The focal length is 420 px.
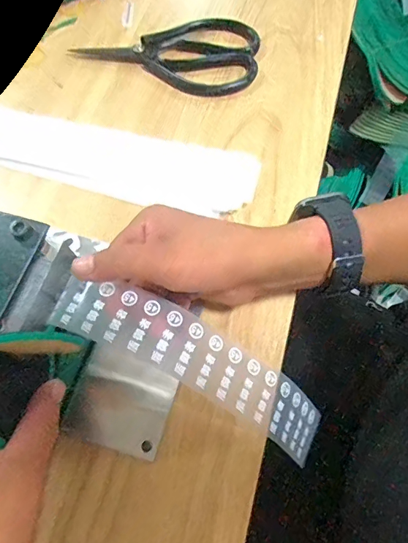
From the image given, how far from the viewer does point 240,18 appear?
1.444 feet

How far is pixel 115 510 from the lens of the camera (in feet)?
0.886

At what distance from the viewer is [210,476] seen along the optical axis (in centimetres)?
27.5

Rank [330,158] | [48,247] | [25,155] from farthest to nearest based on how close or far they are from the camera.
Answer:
[330,158]
[25,155]
[48,247]

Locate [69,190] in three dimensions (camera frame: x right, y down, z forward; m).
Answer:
(-0.117, -0.071, 0.370)

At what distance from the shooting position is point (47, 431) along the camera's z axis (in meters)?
0.240

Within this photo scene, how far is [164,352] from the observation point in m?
0.263

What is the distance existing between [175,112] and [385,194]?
2.041 feet

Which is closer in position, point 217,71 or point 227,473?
point 227,473

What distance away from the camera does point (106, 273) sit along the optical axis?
10.17 inches

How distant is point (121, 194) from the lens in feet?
1.205

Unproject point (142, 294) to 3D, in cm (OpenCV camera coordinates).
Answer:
(-4.0, 1.5, 27.9)

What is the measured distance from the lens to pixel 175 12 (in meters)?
0.455

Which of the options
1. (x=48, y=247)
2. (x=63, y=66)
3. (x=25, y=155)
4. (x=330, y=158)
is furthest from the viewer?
(x=330, y=158)

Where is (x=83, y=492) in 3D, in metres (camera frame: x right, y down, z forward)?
(-0.078, 0.143, 0.273)

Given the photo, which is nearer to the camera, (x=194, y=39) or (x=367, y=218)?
(x=367, y=218)

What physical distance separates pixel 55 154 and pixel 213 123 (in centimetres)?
14.6

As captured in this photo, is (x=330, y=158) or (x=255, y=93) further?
(x=330, y=158)

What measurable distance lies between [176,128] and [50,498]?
1.027 ft

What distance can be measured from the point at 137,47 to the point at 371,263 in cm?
31.4

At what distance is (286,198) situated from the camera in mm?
361

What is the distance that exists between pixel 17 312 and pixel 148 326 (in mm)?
82

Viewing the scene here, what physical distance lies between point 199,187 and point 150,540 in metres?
0.259
